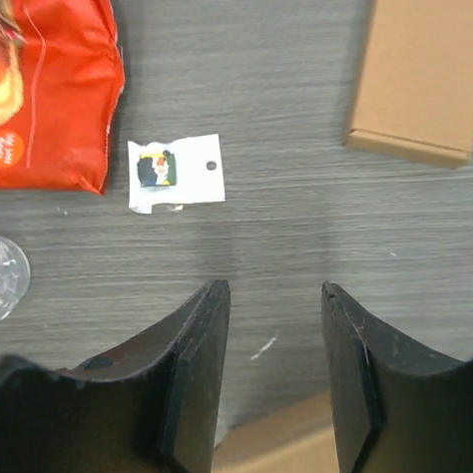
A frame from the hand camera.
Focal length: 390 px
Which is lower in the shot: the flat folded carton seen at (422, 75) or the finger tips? the finger tips
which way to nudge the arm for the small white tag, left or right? left
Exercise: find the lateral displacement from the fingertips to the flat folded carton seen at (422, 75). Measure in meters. 0.098 meters right
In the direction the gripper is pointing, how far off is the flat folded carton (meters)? 0.171 meters
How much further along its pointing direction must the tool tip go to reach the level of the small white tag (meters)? 0.134 meters
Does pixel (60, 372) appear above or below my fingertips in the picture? below
